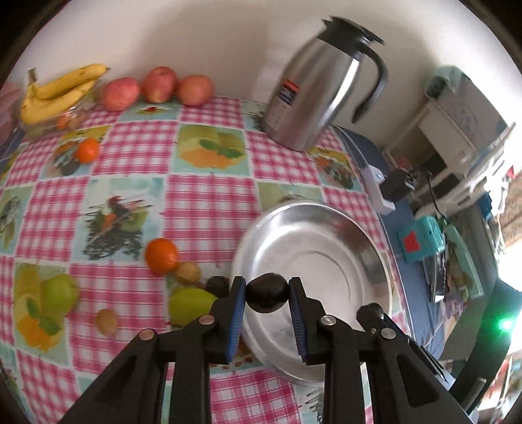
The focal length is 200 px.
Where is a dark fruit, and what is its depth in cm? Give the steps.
Position in the image: (268, 293)
Edge pixels: (258, 276), (276, 310)
Span in the image = √((276 - 258)² + (310 - 276)²) = 38 px
Physical span ≈ 2.3 cm
Distance from the camera = focal length × physical span / span in the image = 200 × 2.3 / 38 = 12.1 cm
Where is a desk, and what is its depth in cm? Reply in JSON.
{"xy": [209, 196], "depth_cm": 24.6}
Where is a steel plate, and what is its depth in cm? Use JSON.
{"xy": [326, 228], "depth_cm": 27.9}
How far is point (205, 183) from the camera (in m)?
0.25
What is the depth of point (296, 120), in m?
0.30
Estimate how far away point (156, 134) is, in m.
0.26
